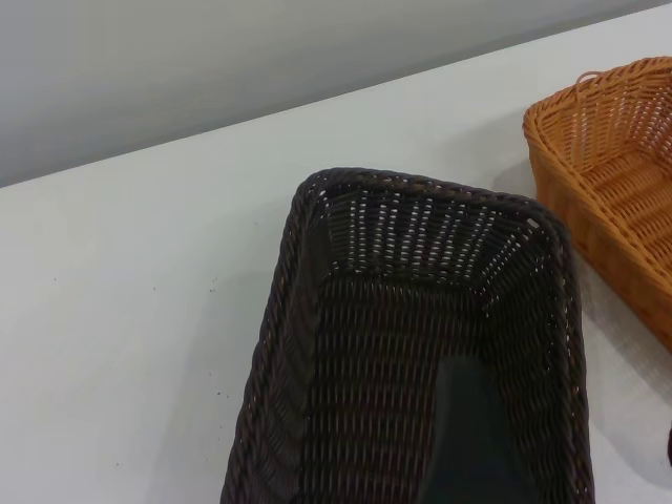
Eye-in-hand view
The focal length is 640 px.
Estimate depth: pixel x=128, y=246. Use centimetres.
56.3cm.
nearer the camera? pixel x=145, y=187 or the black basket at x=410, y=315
The black basket at x=410, y=315.
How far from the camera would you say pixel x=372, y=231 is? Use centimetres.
51.6cm.
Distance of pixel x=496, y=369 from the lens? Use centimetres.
48.7cm.
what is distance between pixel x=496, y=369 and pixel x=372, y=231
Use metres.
0.143m.
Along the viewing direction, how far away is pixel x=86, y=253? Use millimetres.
556mm.
